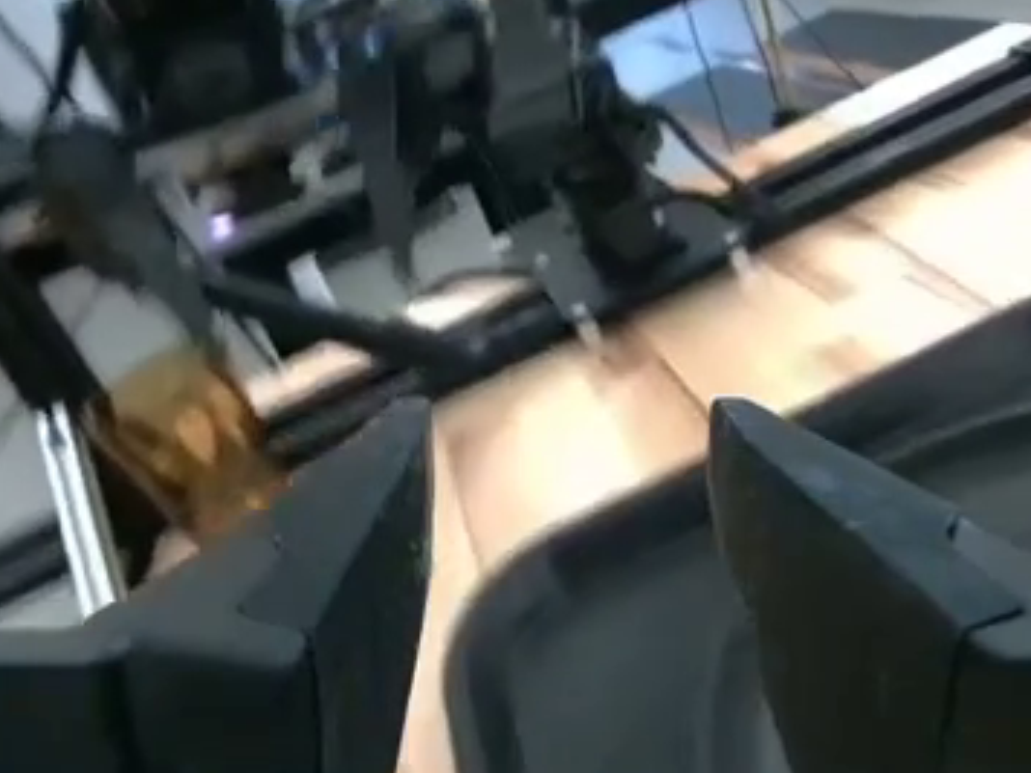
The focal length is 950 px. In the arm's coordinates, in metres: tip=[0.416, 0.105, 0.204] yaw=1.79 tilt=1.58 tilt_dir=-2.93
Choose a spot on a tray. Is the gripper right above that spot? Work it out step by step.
Tray: at (600, 681)
Spot straight below the gripper: below the image
Offset right in the image ≈ -0.058 m
Offset up in the image ≈ 0.185 m
Image right, in the arm's axes = (cos(yaw), sin(yaw)) = (cos(1.79), sin(1.79)) = (-0.217, 0.976)
Image up, in the arm's axes = (-sin(yaw), cos(yaw)) = (-0.976, -0.217)
Move = offset right × image right + offset up × image up = -0.058 × (-0.217, 0.976) + 0.185 × (-0.976, -0.217) = (-0.168, -0.097) m
New position = tip + move = (0.416, 0.105) + (-0.168, -0.097) = (0.248, 0.008) m
Distance to move = √((-0.168)² + (-0.097)²) = 0.194 m
Lined up (within 0.02 m)? 0.194 ≥ 0.02, so no
